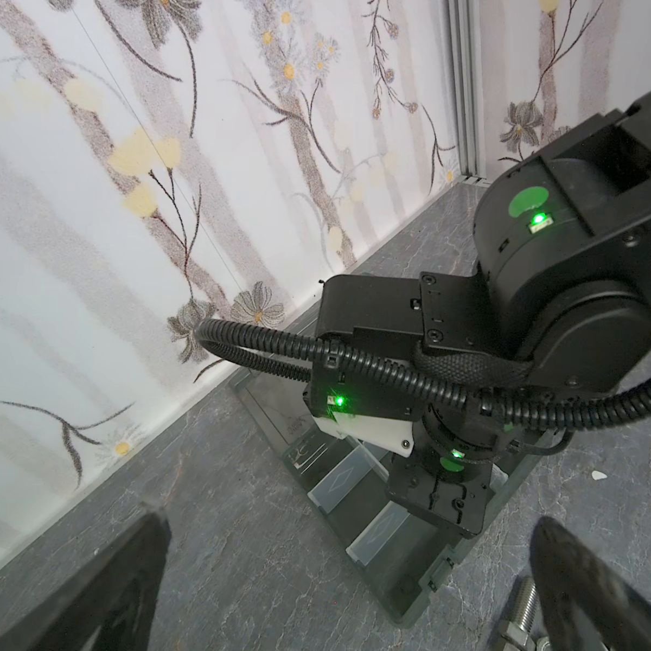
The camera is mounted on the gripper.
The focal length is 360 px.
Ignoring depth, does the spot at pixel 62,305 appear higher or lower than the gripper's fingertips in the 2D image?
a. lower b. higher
b
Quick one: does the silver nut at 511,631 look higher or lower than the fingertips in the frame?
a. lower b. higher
a
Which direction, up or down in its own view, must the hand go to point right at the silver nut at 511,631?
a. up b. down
b
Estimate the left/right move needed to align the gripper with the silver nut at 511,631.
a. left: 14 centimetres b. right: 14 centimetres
b
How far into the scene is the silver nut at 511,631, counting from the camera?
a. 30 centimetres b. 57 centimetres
a
